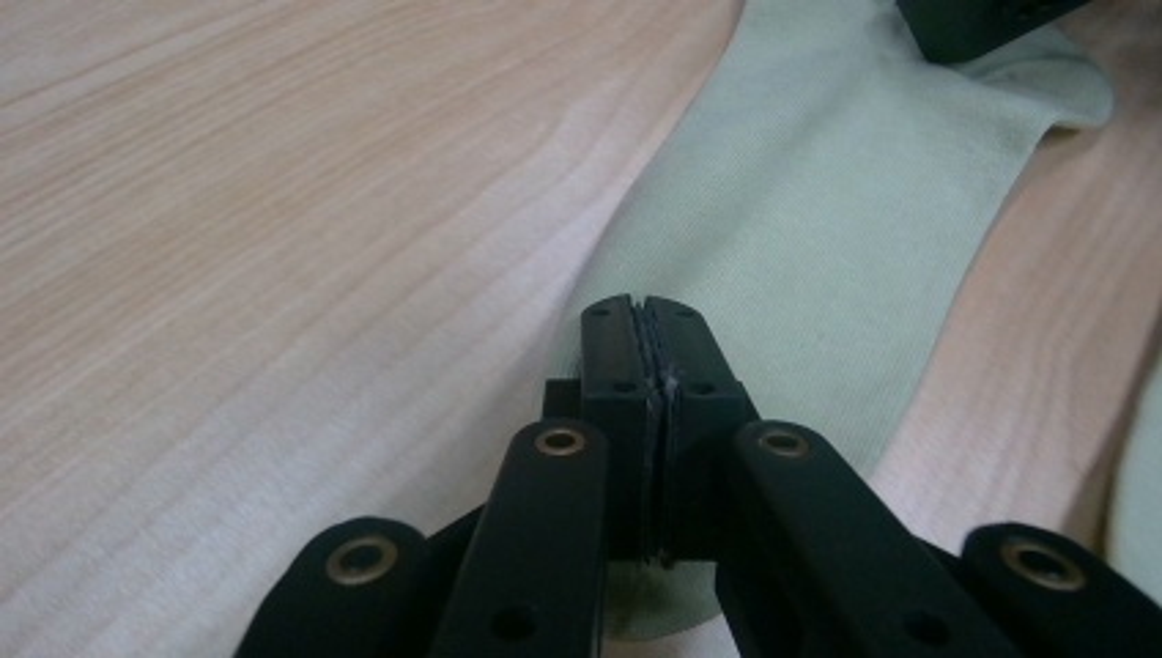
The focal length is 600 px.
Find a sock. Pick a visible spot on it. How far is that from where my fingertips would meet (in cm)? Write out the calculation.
Where the fingertips would meet: pixel (635, 363), depth: about 11.2 cm
Sock: pixel (823, 206), depth: about 12.1 cm
Forward = object depth - fingertip depth = 12.1 - 11.2 = 0.9 cm
Right of the fingertips: about 3.9 cm
Down from the fingertips: about -3.1 cm
Total distance = sqrt(forward^2 + right^2 + down^2) = sqrt(0.9^2 + 3.9^2 + (-3.1)^2) = 5.1 cm
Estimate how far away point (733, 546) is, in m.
0.072
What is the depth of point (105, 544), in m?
0.096
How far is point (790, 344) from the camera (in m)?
0.102
